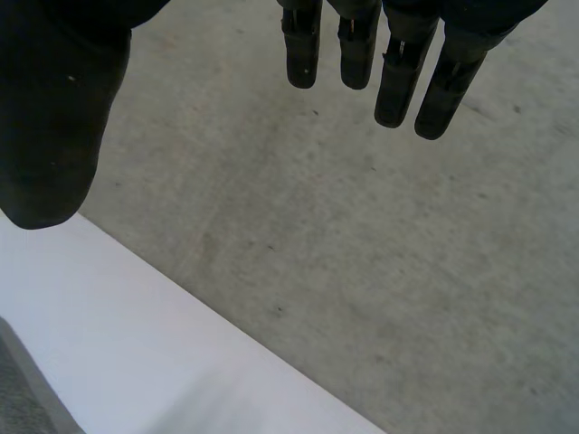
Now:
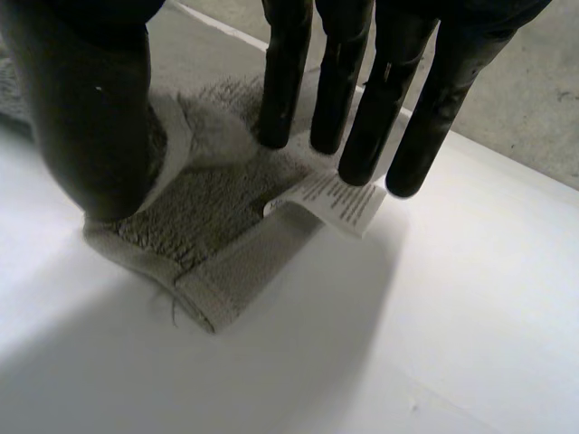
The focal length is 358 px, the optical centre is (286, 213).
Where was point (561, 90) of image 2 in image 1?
[378, 355]
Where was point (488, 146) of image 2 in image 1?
[328, 389]
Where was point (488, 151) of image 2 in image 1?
[327, 397]
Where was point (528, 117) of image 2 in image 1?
[357, 372]
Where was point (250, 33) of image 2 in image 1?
[141, 256]
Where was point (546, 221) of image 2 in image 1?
out of view
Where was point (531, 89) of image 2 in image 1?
[358, 350]
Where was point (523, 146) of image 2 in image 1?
[354, 394]
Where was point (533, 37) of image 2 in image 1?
[357, 313]
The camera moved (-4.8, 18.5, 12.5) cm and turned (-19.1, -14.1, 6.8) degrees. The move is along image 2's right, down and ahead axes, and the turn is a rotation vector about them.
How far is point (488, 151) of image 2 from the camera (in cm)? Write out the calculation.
Match in image 1: (327, 397)
Lens distortion: small
Without the rotation = (327, 397) rotated by (19.1, 14.1, -6.8) degrees = (426, 260)
Parallax in y = 260 − 151 = 109 px
Pixels from centre = 260 − 213 = 47 px
Depth = (focal length × move down − pixels from centre × move ahead) / parallax = (358 × 18.5 − 47 × 12.5) / 109 = (6623 − 587.5) / 109 = 6035.5 / 109 = 55.4 cm
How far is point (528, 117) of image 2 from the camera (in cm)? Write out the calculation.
Match in image 1: (357, 372)
Lens distortion: small
Without the rotation = (357, 372) rotated by (19.1, 14.1, -6.8) degrees = (457, 236)
Parallax in y = 236 − 117 = 119 px
Pixels from centre = 236 − 213 = 23 px
Depth = (focal length × move down − pixels from centre × move ahead) / parallax = (358 × 18.5 − 23 × 12.5) / 119 = (6623 − 287.5) / 119 = 6335.5 / 119 = 53.2 cm
